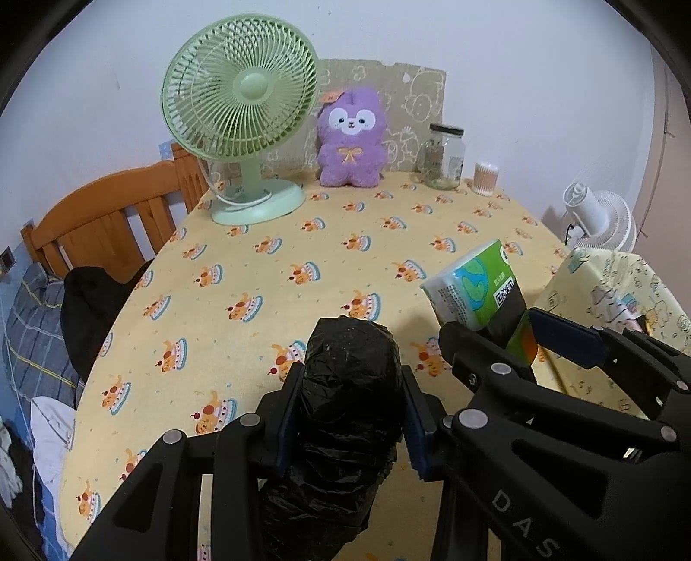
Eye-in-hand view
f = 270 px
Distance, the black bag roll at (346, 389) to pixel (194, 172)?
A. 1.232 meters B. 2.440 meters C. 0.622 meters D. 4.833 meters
C. 0.622 meters
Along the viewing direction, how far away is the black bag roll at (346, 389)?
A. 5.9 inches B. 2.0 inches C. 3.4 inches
C. 3.4 inches
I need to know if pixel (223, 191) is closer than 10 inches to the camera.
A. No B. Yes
A. No
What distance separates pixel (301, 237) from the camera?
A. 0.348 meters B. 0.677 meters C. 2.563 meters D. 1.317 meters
A. 0.348 meters
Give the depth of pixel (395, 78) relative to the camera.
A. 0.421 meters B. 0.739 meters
A. 0.421 meters
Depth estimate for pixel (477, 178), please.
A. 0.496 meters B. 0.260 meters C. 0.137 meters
A. 0.496 meters
